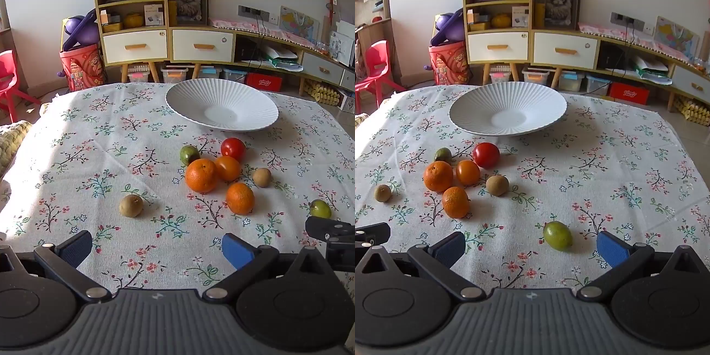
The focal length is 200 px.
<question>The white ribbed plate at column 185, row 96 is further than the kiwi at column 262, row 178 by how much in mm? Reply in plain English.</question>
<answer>134 mm.</answer>
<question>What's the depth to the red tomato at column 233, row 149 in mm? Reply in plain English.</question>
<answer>274 mm, roughly.</answer>
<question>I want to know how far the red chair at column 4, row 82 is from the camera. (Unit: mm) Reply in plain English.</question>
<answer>Maybe 888 mm.</answer>
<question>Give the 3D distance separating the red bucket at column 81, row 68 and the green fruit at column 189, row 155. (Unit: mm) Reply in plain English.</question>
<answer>Best guess: 1130 mm.</answer>
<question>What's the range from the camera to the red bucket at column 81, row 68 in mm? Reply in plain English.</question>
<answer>It's about 1001 mm away.</answer>
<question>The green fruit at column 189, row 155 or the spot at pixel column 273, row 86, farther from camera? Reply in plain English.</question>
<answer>The spot at pixel column 273, row 86 is the farther one.</answer>
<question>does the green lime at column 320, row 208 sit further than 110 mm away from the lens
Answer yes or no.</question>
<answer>Yes.</answer>
